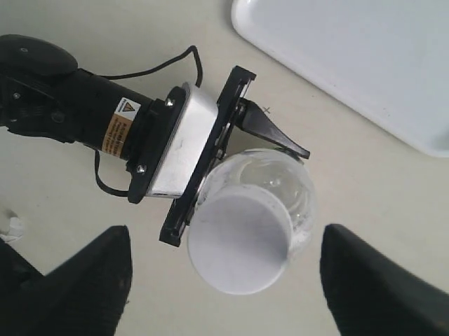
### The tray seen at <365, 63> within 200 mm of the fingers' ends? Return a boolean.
False

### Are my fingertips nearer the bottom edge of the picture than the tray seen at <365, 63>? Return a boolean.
True

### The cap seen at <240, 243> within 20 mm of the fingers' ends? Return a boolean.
True

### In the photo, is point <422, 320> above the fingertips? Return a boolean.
False

